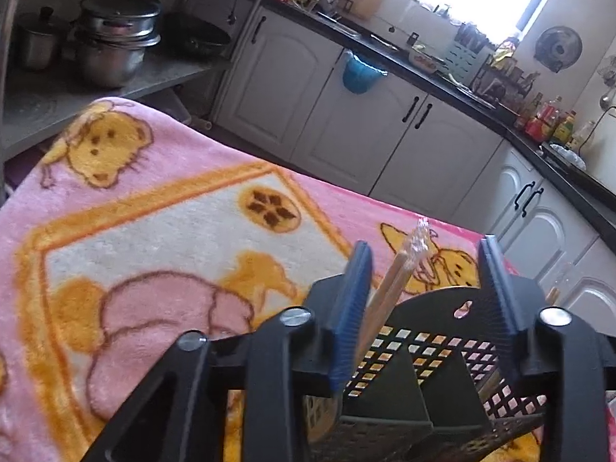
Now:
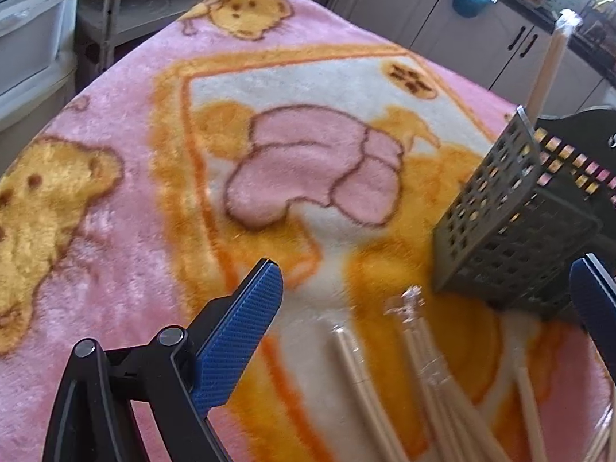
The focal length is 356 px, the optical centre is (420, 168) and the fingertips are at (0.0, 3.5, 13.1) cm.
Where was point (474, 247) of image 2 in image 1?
[307, 445]
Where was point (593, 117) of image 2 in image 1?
[435, 296]
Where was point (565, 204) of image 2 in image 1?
[383, 421]
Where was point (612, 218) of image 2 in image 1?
[460, 393]
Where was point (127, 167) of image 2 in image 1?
[8, 364]
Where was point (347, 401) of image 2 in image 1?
out of view
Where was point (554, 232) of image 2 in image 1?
[383, 433]
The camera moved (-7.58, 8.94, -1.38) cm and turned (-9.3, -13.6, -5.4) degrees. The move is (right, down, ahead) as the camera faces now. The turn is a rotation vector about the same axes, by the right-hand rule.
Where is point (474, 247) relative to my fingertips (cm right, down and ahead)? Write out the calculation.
Same point in image 1: (307, 445)
Lens distortion: too large to triangulate
Depth by eye ≈ 21.4 cm
Right of the camera ≈ 3.3 cm
Down from the camera ≈ 4.9 cm
From the fingertips = (right, down, depth) − fingertips = (3.3, 4.9, 21.4) − (0.0, 3.5, 13.1) = (3.3, 1.4, 8.3) cm
Would the fingertips close on that exact spot? no
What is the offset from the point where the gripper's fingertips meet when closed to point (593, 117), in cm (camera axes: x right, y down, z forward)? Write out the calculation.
Same point in image 1: (435, 296)
Lens distortion: too large to triangulate
Depth by eye ≈ 23.6 cm
Right of the camera ≈ 12.7 cm
Down from the camera ≈ -3.7 cm
From the fingertips = (right, down, depth) − fingertips = (12.7, -3.7, 23.6) − (0.0, 3.5, 13.1) = (12.7, -7.2, 10.5) cm
Would the fingertips close on that exact spot? no
